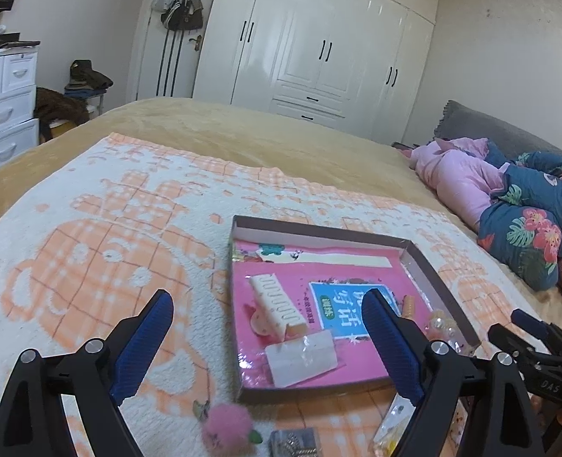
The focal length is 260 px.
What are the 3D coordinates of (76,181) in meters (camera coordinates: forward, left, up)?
(0.337, 0.345, 0.078)

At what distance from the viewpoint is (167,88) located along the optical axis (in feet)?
8.391

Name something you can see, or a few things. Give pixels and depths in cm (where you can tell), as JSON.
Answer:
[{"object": "blanket", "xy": [76, 252], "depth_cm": 23.2}, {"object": "clear packet", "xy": [302, 358]}, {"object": "cream comb clip", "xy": [278, 306], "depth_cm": 22.3}, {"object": "pink pompom", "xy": [226, 426], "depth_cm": 12.6}]

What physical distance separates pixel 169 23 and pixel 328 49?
5.886ft

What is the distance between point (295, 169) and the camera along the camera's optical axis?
0.668 m

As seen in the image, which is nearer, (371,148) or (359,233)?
(359,233)

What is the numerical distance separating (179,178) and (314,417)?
433 mm

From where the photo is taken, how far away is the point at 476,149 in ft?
4.250

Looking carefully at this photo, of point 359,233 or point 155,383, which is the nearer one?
point 155,383

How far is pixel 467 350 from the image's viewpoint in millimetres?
248

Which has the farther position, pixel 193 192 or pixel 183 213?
pixel 193 192

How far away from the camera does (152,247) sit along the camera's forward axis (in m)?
0.283

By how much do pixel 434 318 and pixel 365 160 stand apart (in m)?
0.889

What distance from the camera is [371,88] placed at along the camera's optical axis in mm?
2378

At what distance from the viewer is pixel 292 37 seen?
2.037m

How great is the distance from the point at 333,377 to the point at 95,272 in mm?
263

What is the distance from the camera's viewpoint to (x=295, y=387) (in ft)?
0.523

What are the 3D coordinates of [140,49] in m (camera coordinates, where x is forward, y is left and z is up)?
(2.227, 1.640, 2.128)
